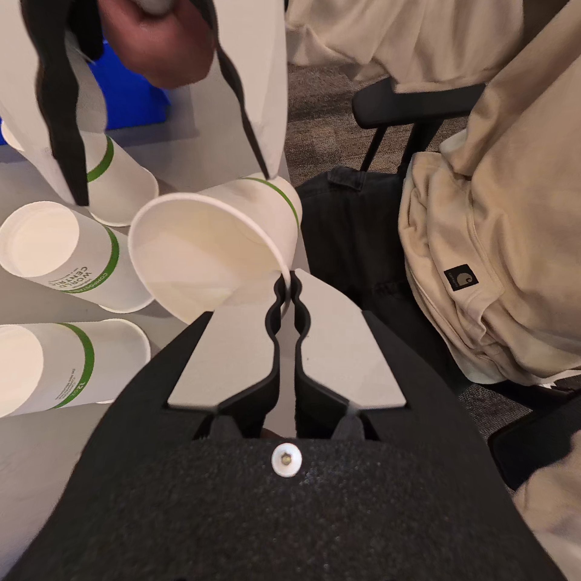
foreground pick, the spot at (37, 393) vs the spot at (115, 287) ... The spot at (37, 393)
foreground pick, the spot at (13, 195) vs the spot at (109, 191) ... The spot at (109, 191)
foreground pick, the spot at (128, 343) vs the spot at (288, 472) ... The spot at (288, 472)
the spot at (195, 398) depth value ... 6.4 cm
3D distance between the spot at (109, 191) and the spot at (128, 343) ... 16.1 cm
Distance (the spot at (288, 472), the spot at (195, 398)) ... 2.9 cm
